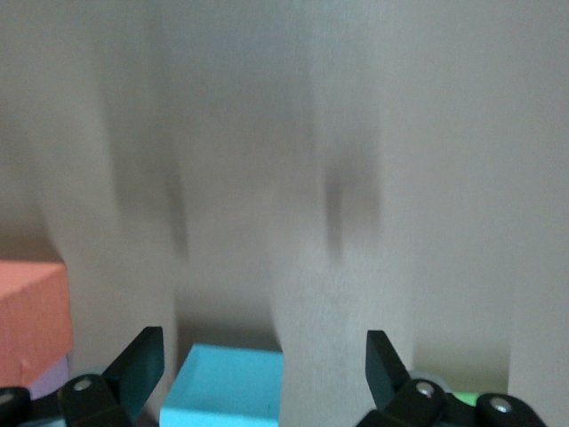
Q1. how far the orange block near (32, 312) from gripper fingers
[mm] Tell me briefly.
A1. 141 mm from the fingertips.

